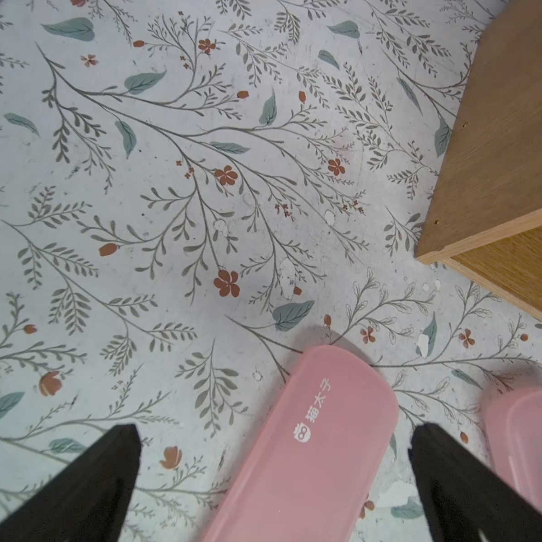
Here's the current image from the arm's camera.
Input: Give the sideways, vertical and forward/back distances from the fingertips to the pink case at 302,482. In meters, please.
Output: 0.011 m to the right, 0.098 m down, 0.043 m forward
